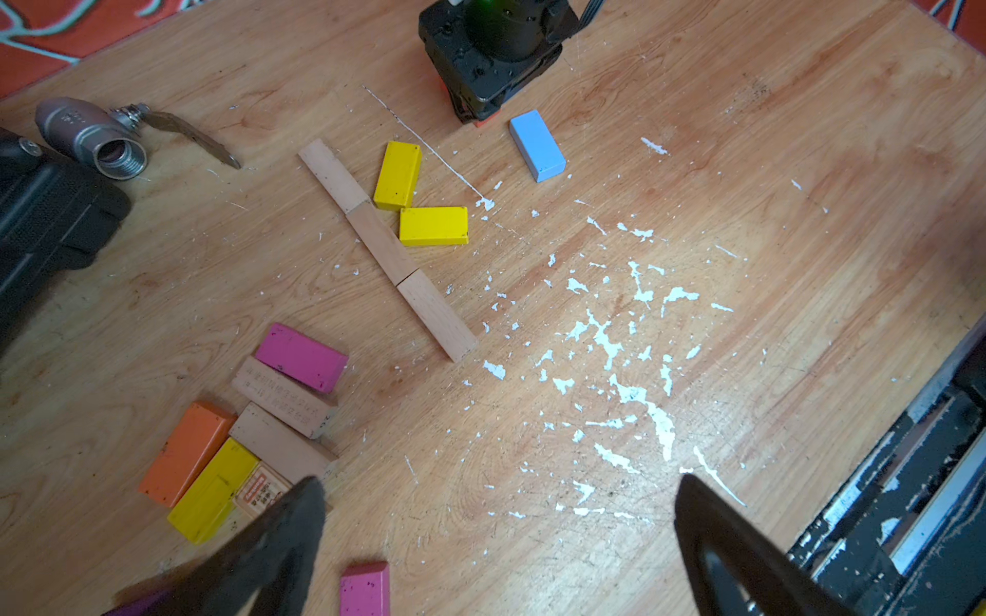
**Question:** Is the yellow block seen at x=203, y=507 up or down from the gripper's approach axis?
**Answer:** Down

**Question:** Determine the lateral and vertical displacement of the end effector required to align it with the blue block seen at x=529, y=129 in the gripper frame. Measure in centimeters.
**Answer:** 2.8 cm right / 7.3 cm up

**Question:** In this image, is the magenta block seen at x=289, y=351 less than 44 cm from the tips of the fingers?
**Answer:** Yes

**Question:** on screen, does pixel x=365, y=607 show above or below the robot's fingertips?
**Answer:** Below

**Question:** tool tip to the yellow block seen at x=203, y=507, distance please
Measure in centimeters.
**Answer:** 26.0 cm

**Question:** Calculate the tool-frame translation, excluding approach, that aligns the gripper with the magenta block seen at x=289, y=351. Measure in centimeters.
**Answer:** 16.0 cm left / 6.6 cm down

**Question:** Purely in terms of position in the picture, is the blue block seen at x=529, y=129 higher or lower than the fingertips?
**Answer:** Higher

